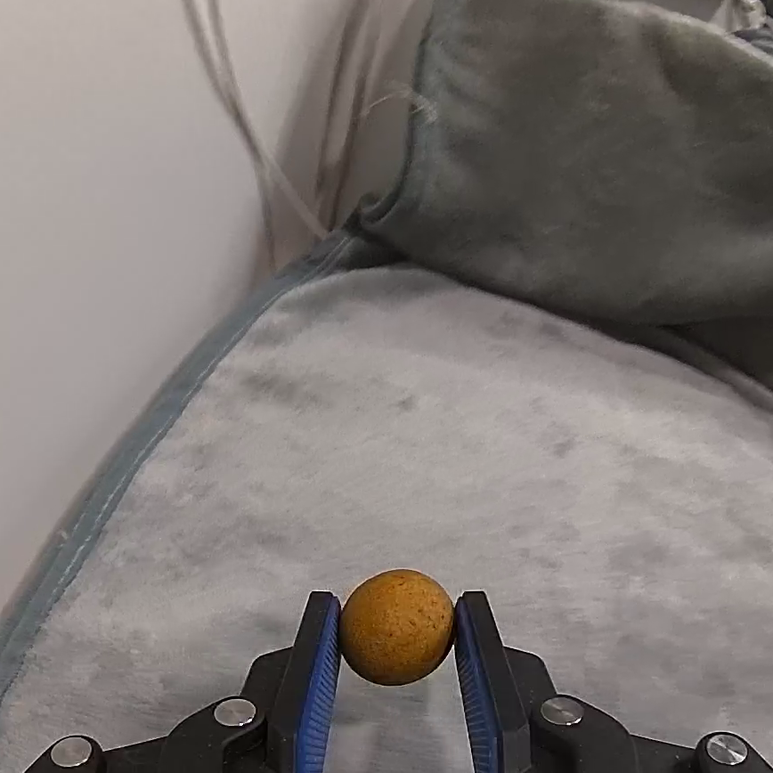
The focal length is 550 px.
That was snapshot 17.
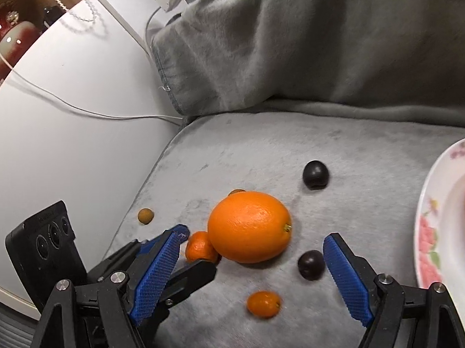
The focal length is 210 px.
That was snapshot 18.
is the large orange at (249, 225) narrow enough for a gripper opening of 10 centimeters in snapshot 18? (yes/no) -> Yes.
